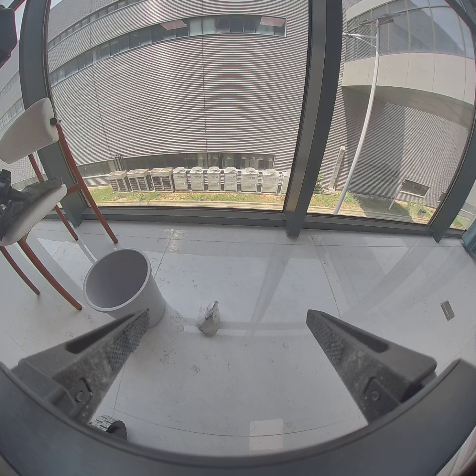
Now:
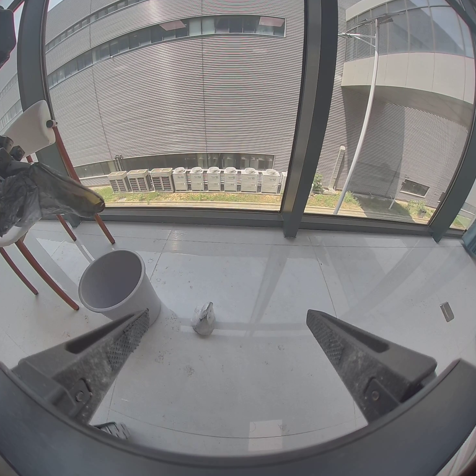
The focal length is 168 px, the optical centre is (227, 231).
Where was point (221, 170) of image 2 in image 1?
[221, 170]
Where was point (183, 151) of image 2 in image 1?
[183, 151]
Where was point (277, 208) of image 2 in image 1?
[279, 208]
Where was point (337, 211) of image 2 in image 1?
[337, 211]
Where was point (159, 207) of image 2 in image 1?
[159, 206]
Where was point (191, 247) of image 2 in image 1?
[194, 246]
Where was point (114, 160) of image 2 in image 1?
[114, 159]
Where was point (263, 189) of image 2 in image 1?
[263, 189]
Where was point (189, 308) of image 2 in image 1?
[194, 307]
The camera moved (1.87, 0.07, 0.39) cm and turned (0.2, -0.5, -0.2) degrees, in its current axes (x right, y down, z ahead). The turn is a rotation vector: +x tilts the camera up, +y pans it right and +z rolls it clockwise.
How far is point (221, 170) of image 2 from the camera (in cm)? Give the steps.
Same point in image 1: (221, 170)
Lens distortion: small
Corrected for the turn = (221, 170) rotated by (-0.2, 0.5, 0.2) degrees = (223, 171)
Parallax in x = 223 - 221 = 2 px, too small to triangulate
Depth ≈ 84.6 cm
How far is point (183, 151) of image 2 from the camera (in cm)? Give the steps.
Same point in image 1: (183, 151)
Lens distortion: too large to triangulate
Depth ≈ 78.8 cm
